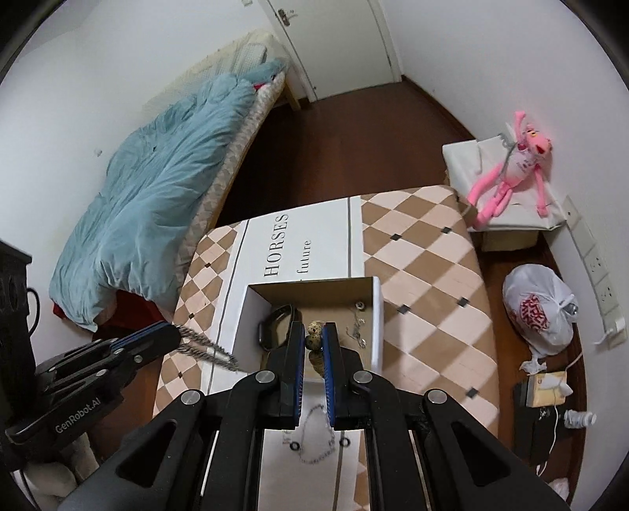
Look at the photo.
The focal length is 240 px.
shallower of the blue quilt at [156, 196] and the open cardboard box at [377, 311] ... open cardboard box
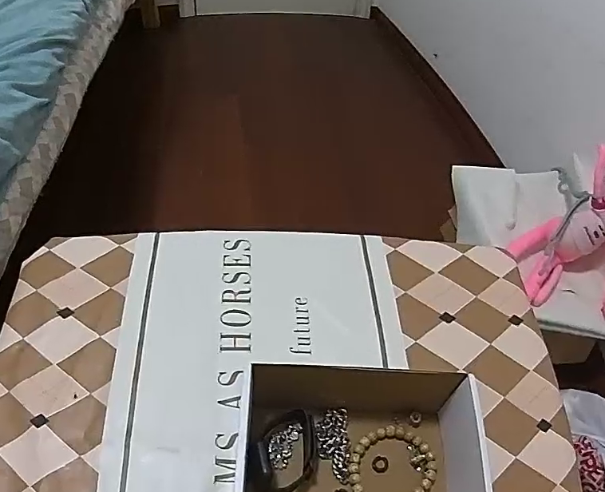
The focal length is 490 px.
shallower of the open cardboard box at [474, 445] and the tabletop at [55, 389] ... open cardboard box
